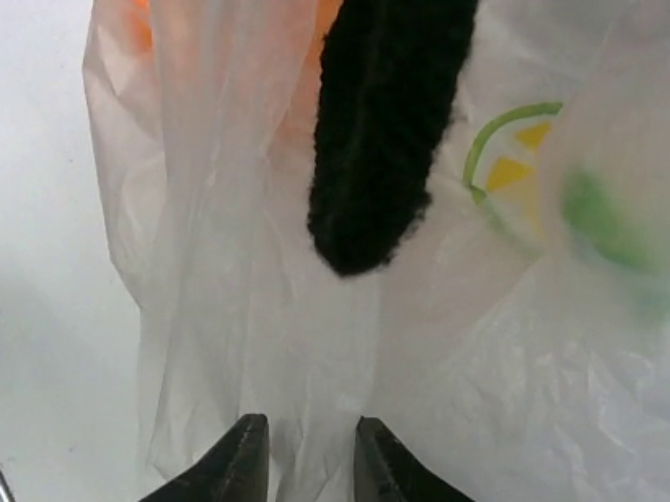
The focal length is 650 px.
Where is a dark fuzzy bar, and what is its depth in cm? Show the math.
Pixel: (388, 98)
Opposite edges: (320, 91), (449, 122)
Size in pixels = sqrt((449 - 320)**2 + (122 - 91)**2) = 133 px
Real size ~ 3.7 cm
Distance from the camera = focal length * real size / size in pixels = 650 * 3.7 / 133 = 18.1 cm
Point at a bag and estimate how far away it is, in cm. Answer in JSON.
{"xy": [282, 326], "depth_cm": 19.4}
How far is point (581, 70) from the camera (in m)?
0.17
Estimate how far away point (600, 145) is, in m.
0.17
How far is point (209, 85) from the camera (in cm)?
20.4
